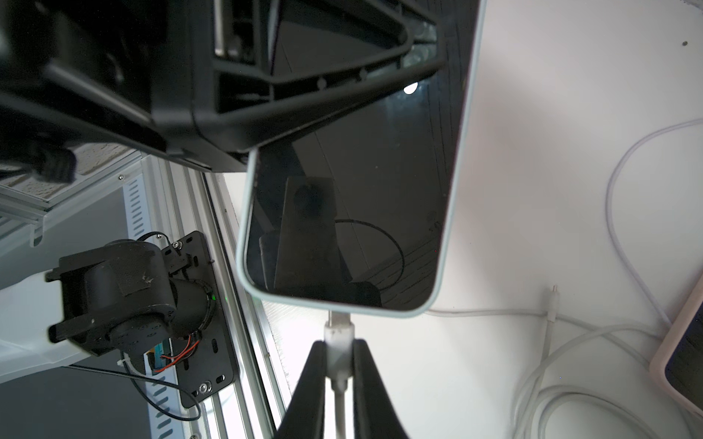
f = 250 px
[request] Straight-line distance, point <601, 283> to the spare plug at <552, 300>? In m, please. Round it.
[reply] Approximately 0.05 m.
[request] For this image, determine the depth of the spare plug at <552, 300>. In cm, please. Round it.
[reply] Approximately 28 cm.
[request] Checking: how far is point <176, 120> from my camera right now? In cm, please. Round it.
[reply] Approximately 6 cm.
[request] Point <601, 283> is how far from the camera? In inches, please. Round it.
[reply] Approximately 11 in.
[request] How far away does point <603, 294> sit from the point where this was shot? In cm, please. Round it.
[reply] Approximately 27 cm.
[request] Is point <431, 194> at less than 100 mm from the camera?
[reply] Yes.
